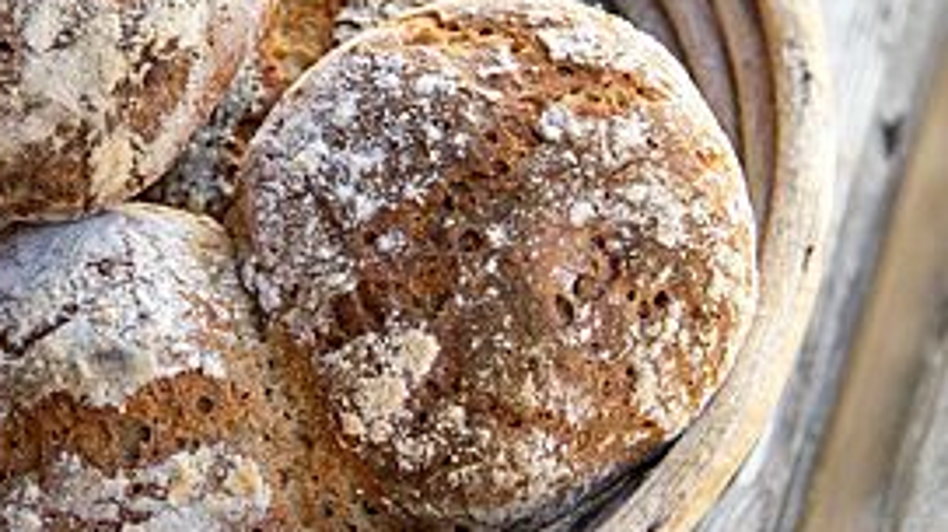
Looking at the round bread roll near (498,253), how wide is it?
9.5 cm
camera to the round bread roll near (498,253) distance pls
72.4 cm
